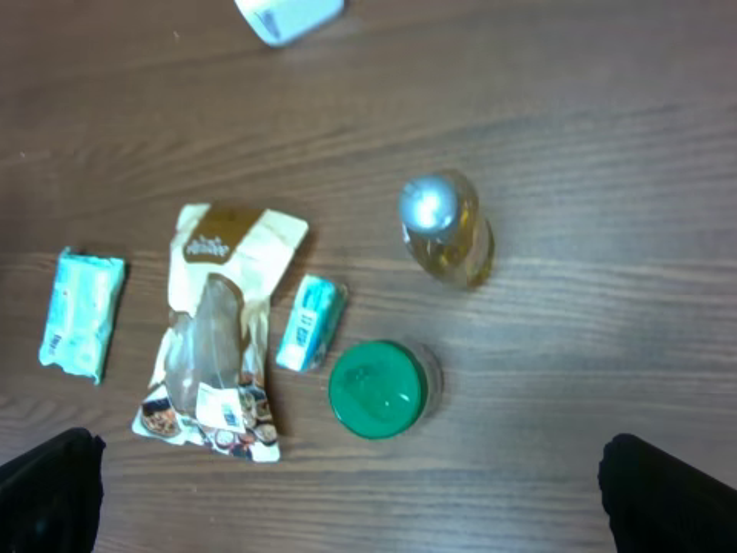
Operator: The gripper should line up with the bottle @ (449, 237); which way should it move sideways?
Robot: Right
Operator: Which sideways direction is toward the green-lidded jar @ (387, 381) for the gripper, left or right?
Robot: Right
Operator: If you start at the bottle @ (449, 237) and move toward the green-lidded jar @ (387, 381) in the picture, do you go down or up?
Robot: Down
